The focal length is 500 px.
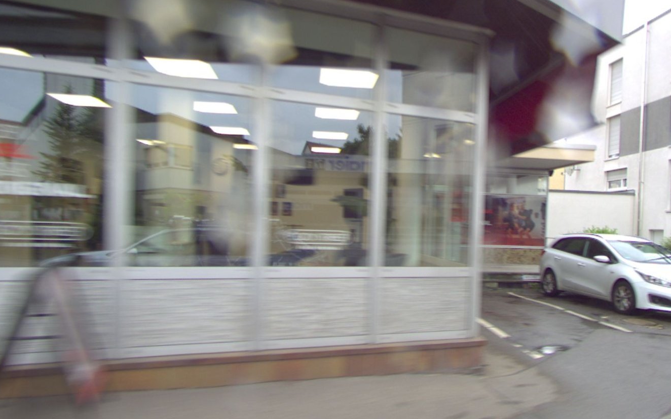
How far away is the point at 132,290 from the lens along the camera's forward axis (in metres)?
4.03

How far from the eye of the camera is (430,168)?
6930 mm

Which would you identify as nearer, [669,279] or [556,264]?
[669,279]

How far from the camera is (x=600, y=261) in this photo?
9834mm

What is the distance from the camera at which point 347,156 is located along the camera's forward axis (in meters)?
12.8

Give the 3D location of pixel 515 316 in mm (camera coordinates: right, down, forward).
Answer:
(3017, 1726, 8175)

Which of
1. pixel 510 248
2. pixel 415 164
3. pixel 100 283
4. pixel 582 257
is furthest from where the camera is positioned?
pixel 510 248

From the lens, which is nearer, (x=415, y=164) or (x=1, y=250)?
(x=415, y=164)

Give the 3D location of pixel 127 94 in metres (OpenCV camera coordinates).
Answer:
(-1.61, -0.86, 4.08)

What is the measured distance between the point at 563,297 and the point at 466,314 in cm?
402

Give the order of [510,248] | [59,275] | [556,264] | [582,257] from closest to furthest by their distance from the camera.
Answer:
[59,275]
[582,257]
[556,264]
[510,248]

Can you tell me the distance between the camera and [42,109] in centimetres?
859

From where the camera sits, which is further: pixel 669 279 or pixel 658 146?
pixel 658 146

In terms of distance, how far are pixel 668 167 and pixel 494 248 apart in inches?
512

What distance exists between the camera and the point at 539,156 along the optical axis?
44.9 ft

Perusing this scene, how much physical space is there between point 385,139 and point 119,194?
2.30 m

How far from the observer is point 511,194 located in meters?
15.6

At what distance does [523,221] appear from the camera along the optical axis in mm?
15548

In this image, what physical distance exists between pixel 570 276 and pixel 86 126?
34.1 ft

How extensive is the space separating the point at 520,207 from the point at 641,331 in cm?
846

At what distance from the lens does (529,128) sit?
6576 mm

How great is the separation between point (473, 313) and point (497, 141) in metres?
2.79

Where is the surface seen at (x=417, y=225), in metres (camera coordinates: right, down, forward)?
(1.11, 0.21, 6.76)
